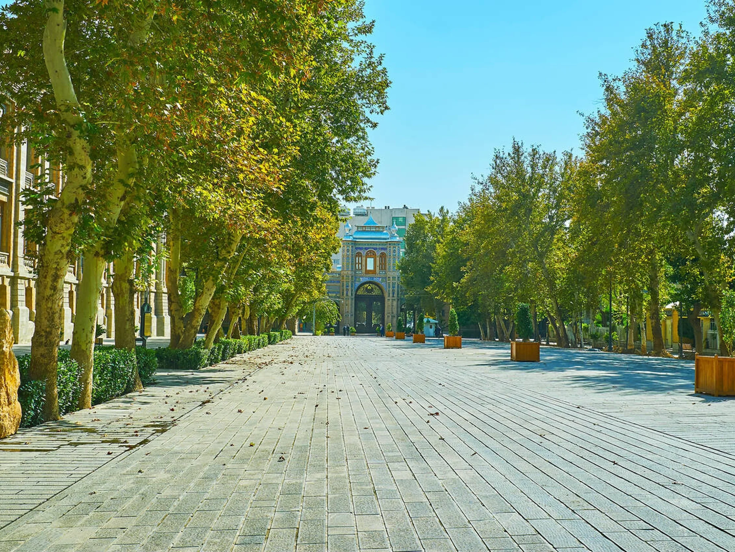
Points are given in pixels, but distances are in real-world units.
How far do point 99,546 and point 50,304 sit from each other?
6.65 metres

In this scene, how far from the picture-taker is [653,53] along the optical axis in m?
32.1

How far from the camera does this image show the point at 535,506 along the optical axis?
5.51 m

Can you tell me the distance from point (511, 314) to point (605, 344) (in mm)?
11083

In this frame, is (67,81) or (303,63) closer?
(67,81)

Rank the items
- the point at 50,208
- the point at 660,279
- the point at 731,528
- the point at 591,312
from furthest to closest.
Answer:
the point at 591,312 > the point at 660,279 > the point at 50,208 > the point at 731,528

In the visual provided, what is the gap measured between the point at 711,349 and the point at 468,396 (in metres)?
32.3

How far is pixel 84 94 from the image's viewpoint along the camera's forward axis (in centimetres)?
1253

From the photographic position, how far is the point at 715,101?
2517cm

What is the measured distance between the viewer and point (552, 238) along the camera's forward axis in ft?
151

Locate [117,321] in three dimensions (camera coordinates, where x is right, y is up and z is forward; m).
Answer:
(-5.56, -1.02, 16.13)

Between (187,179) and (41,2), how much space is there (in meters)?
3.40

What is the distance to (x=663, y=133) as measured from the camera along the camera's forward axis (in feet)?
90.1

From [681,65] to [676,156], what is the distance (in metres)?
6.20

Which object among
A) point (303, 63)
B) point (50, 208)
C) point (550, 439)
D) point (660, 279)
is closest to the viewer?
point (550, 439)

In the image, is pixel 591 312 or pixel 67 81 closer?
pixel 67 81

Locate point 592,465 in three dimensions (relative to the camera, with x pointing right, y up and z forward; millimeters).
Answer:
(2226, -1872, 7159)

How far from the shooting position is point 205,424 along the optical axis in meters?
10.3

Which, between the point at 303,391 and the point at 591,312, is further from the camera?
the point at 591,312

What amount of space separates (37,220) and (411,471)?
7.06 m

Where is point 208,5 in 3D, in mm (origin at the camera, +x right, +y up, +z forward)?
(-1985, 3382, 9063)

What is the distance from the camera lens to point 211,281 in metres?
21.8

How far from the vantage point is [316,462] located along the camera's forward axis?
731 centimetres
